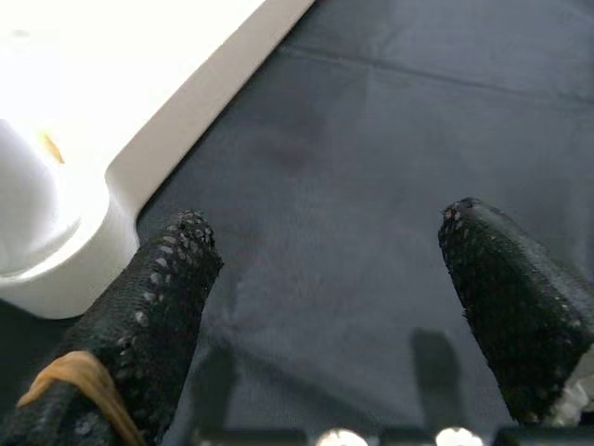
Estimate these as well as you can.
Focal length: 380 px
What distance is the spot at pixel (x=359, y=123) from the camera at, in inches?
9.0 inches.
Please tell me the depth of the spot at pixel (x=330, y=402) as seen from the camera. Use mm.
138 millimeters.
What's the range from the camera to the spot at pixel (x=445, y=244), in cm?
9.5 centimeters.
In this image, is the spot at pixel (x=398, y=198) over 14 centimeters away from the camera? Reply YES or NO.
YES.
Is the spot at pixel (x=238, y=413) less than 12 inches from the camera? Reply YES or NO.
YES.
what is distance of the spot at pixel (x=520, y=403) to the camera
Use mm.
68 millimeters.
